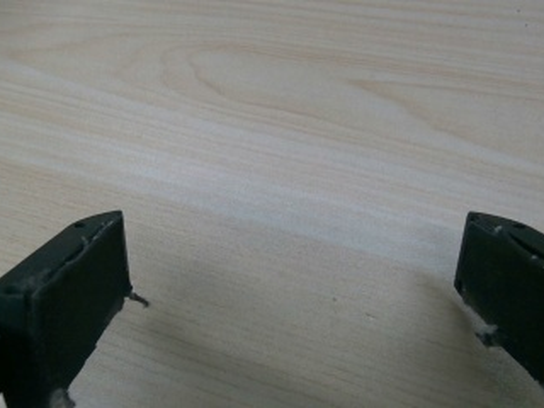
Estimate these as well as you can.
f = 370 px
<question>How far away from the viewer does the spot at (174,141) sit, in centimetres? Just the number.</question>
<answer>14</answer>
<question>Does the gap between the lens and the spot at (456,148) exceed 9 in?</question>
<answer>nope</answer>
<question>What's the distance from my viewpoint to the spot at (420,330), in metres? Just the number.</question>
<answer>0.10</answer>
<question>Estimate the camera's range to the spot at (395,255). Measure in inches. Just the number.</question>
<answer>4</answer>
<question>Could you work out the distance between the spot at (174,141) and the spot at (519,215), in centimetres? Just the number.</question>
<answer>12</answer>
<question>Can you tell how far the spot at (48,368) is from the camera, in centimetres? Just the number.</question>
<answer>6</answer>
